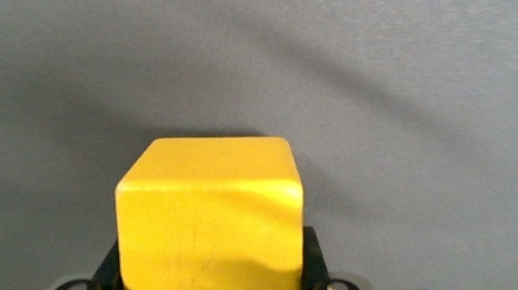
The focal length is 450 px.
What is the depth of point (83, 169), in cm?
18.6
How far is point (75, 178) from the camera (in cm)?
18.6
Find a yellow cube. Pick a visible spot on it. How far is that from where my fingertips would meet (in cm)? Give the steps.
Where the fingertips would meet: pixel (209, 261), depth ≈ 16.4 cm
Yellow cube: pixel (210, 206), depth ≈ 11.9 cm
Forward = object depth − fingertip depth = 11.9 − 16.4 = -4.5 cm
Right of the fingertips ≈ 0.3 cm
Down from the fingertips ≈ -3.1 cm
Straight-line distance = √(forward² + right² + down²) = √((-4.5)² + 0.3² + (-3.1)²) = 5.5 cm
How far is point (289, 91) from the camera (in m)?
0.180
